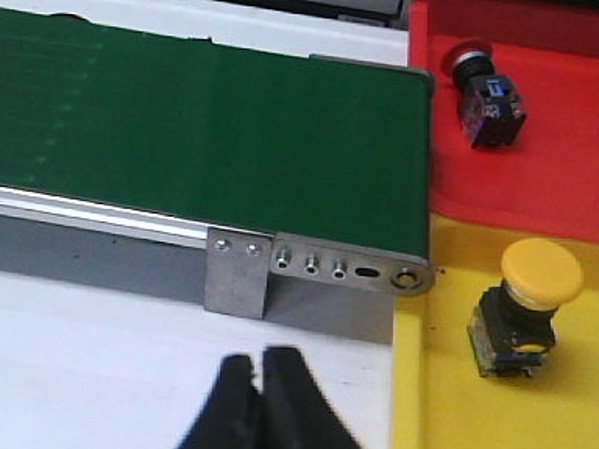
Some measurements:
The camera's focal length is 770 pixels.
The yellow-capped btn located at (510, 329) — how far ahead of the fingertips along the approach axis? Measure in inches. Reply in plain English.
The yellow-capped btn located at (510, 329) lies ahead of the gripper tips, along the gripper axis, by 9.4 in.
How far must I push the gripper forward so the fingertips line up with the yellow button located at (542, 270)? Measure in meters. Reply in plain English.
For the fingertips to be even with the yellow button located at (542, 270), the arm must advance 0.230 m.
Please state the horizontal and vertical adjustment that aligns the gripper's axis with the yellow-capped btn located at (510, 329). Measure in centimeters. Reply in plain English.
In the tool frame, pointing the fingers straight at the yellow-capped btn located at (510, 329) calls for a shift of 12.2 cm right and 12.2 cm down.
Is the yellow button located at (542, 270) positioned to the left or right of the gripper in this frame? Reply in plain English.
The yellow button located at (542, 270) is positioned to the gripper's right.
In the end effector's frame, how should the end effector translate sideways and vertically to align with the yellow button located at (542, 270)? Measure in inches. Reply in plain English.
To center the yellow button located at (542, 270) on the tool axis, the gripper moves 5.1 in right and 3.4 in down.
